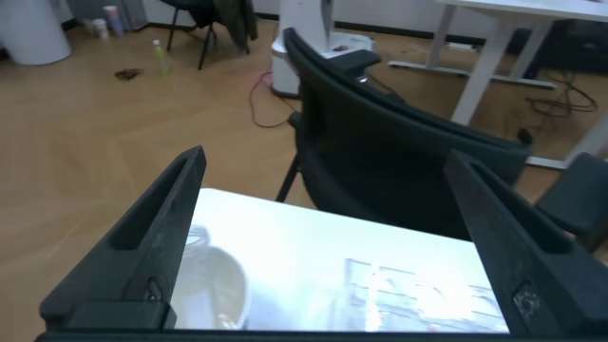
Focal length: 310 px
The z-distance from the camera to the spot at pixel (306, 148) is 70.1 centimetres.
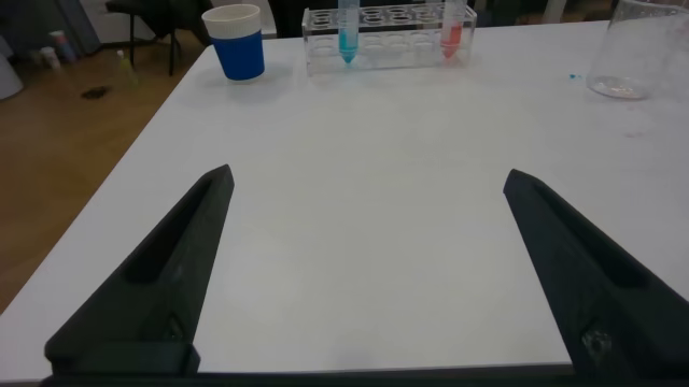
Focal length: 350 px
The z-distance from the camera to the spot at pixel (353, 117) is 42.2 centimetres.
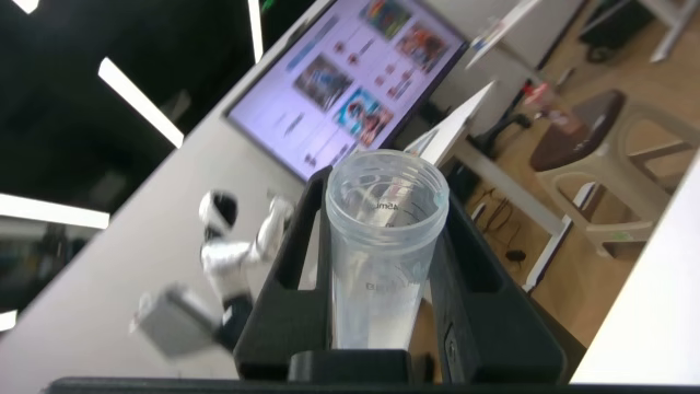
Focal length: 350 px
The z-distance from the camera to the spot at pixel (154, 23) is 391.1 centimetres.
